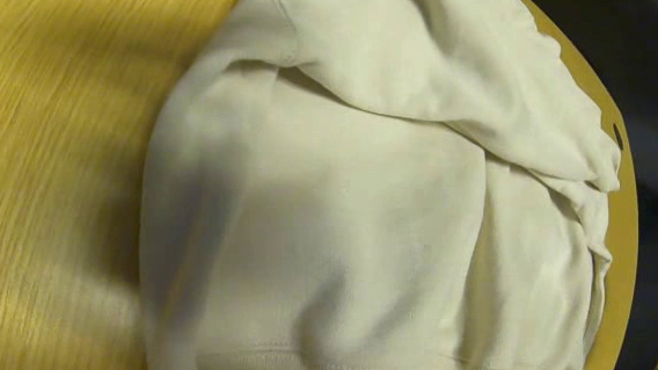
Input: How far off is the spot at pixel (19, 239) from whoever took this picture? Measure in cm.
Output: Approximately 9.4 cm.
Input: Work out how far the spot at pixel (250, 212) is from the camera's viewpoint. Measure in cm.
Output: Approximately 12.7 cm.
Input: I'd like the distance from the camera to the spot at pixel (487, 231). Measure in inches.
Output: Approximately 8.2 in.
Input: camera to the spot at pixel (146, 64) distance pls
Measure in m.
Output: Approximately 0.125 m.
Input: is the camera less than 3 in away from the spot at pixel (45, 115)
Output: No.
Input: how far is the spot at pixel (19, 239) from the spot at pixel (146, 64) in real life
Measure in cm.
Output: Approximately 9.0 cm.
